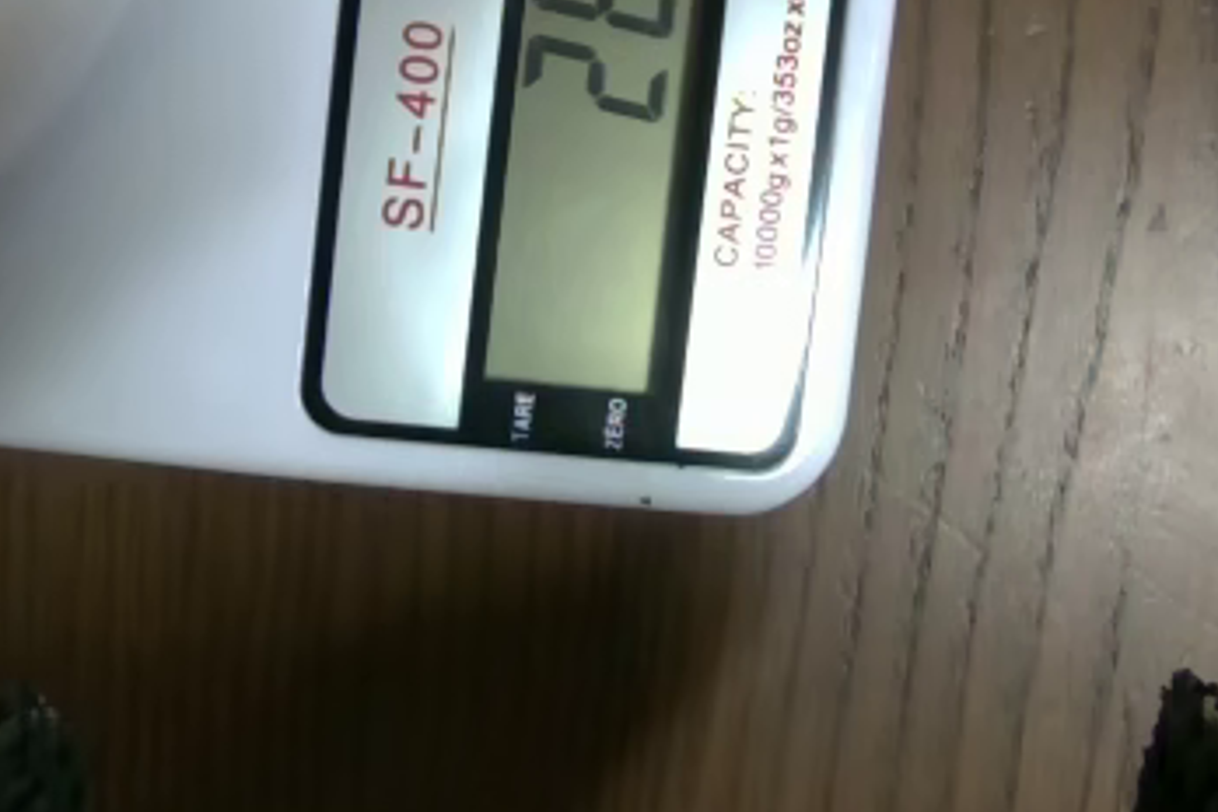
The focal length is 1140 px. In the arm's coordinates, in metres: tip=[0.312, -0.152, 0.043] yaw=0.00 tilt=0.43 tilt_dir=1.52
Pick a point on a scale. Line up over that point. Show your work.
Scale: pixel (414, 232)
Where the gripper would land: (604, 608)
Gap right in the image ≈ -0.021 m
Gap up in the image ≈ 0.047 m
Image right, in the arm's axes = (cos(yaw), sin(yaw)) = (cos(0.00), sin(0.00)) = (1.000, 0.000)
Image up, in the arm's axes = (-sin(yaw), cos(yaw)) = (0.000, 1.000)
Move = gap right · image right + gap up · image up = -0.021 · (1.000, 0.000) + 0.047 · (0.000, 1.000) = (-0.021, 0.047) m
Target = tip + move = (0.312, -0.152) + (-0.021, 0.047) = (0.291, -0.105) m
Distance to move = √((-0.021)² + 0.047²) = 0.051 m
Lined up before moving (within 0.02 m)? 0.051 ≥ 0.02, so no
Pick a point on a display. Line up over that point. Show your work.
Display: pixel (607, 19)
Where the gripper would land: (604, 608)
Gap right in the image ≈ 0.000 m
Gap up in the image ≈ 0.071 m
Image right, in the arm's axes = (cos(yaw), sin(yaw)) = (cos(0.00), sin(0.00)) = (1.000, 0.000)
Image up, in the arm's axes = (-sin(yaw), cos(yaw)) = (0.000, 1.000)
Move = gap right · image right + gap up · image up = 0.000 · (1.000, 0.000) + 0.071 · (0.000, 1.000) = (0.000, 0.071) m
Target = tip + move = (0.312, -0.152) + (0.000, 0.071) = (0.312, -0.081) m
Distance to move = √(0.000² + 0.071²) = 0.071 m
Lined up before moving (within 0.02 m)? 0.071 ≥ 0.02, so no
